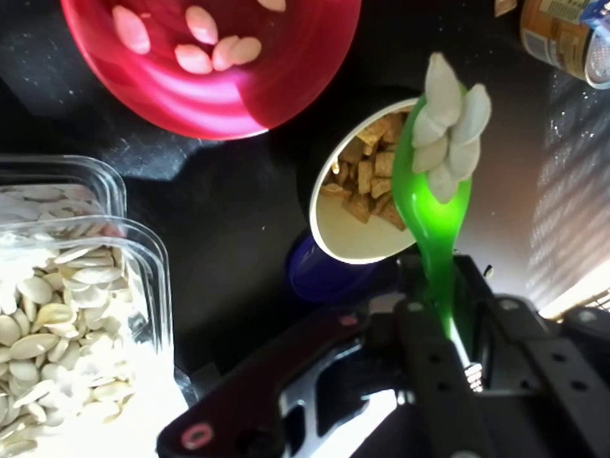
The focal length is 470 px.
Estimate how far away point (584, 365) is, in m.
0.095
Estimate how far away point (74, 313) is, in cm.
23.8
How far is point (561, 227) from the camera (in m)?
0.573
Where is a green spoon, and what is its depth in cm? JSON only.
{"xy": [434, 219], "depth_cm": 15.7}
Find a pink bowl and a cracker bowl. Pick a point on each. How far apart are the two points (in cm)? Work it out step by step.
Pink bowl: pixel (187, 106), depth ~ 22.4 cm
Cracker bowl: pixel (356, 249), depth ~ 30.5 cm
Gap across the image ~ 10.8 cm
Depth gap = 30.5 - 22.4 = 8.1 cm
Distance = sqrt(gap across the image**2 + depth gap**2) = sqrt(10.8**2 + 8.1**2) = 13.5 cm
